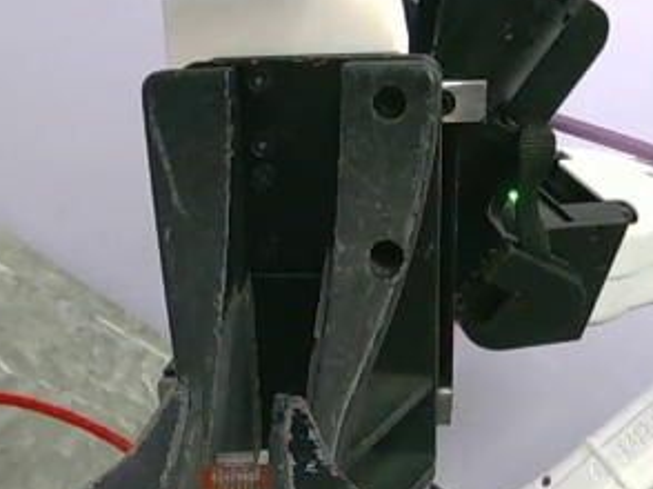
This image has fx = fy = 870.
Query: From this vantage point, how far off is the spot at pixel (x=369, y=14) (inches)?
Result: 8.1 inches.
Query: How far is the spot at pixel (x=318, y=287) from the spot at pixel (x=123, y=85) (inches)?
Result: 24.5 inches.
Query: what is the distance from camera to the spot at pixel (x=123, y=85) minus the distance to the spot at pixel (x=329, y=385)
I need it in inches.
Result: 24.1 inches.
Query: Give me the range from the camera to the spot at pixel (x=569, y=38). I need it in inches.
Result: 11.1 inches.
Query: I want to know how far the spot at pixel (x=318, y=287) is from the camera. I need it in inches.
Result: 8.3 inches.
